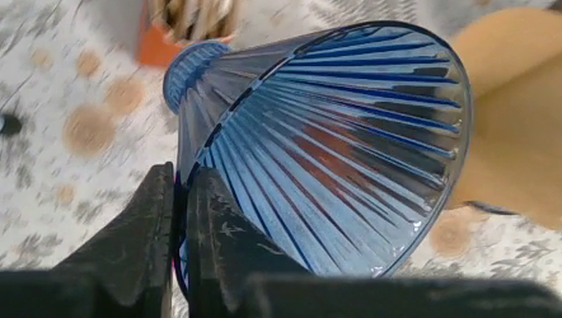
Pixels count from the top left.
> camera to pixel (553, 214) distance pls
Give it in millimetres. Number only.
283
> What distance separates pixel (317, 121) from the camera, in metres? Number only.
0.182
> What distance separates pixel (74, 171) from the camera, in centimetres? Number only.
41.6
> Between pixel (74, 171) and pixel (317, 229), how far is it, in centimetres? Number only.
29.2
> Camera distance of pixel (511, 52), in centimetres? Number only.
31.1
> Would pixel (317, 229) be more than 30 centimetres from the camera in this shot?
No
